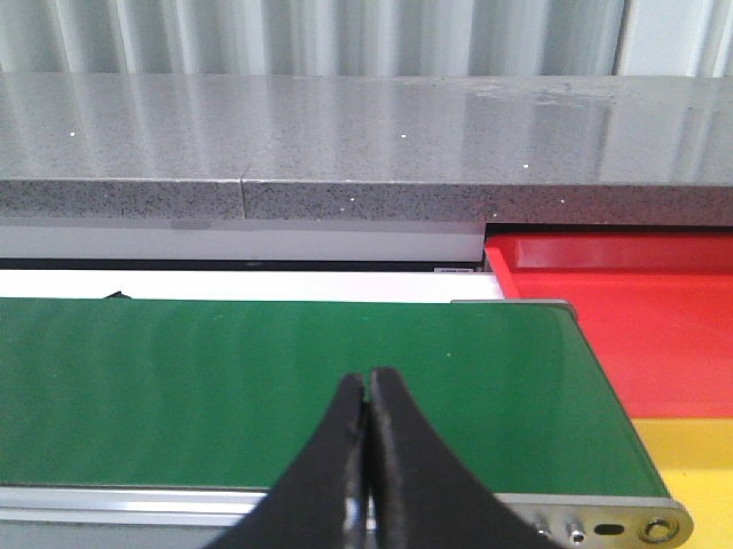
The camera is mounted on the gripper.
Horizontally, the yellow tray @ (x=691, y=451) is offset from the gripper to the right.
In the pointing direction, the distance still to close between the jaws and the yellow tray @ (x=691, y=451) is 17 centimetres.
